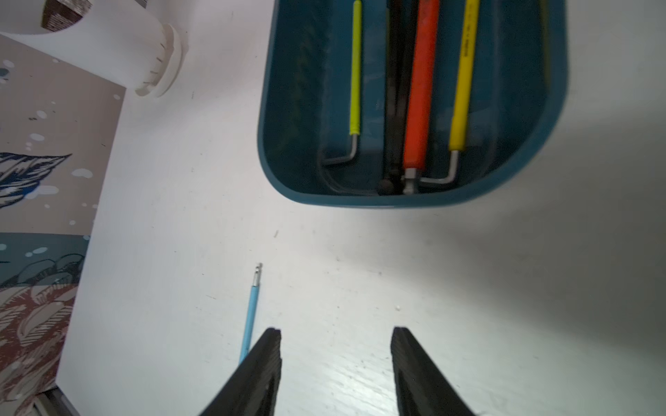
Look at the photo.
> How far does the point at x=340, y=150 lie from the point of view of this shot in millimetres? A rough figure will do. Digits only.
204
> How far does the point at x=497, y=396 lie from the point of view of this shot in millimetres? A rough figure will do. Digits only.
133
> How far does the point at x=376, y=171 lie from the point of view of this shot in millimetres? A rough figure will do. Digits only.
186
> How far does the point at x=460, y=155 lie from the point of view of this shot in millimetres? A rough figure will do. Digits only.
157
